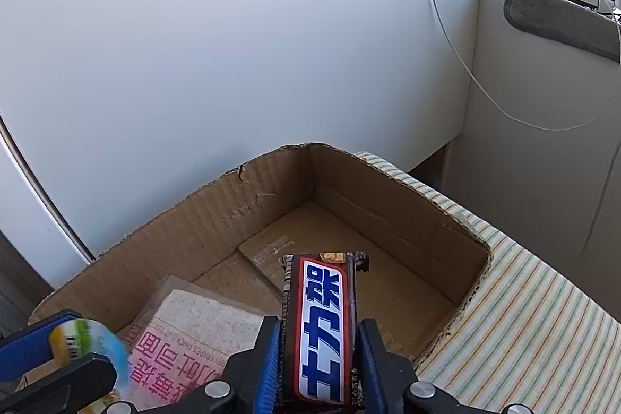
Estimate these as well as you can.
[INFO] d(the cardboard box at pixel <305, 198>, the blue-and-white label at pixel <323, 346>) (cm): 18
[INFO] the blue-and-white label at pixel <323, 346> or the cardboard box in front: blue-and-white label
